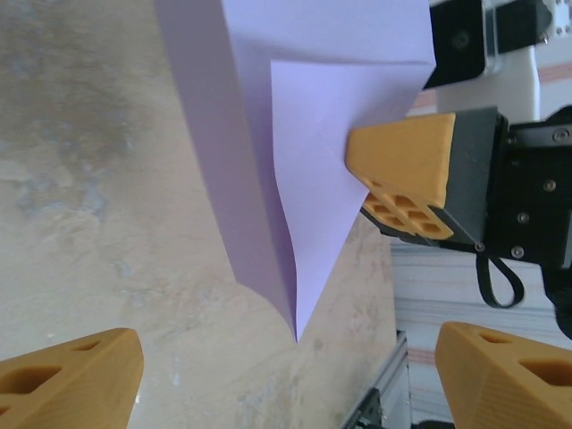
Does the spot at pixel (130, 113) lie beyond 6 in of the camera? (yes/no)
Yes.

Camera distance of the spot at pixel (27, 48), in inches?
6.8

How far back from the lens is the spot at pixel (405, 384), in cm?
71.3

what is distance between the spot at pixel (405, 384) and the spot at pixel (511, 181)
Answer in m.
0.686

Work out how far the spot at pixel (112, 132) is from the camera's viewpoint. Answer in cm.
20.8

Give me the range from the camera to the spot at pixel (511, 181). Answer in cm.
15.5

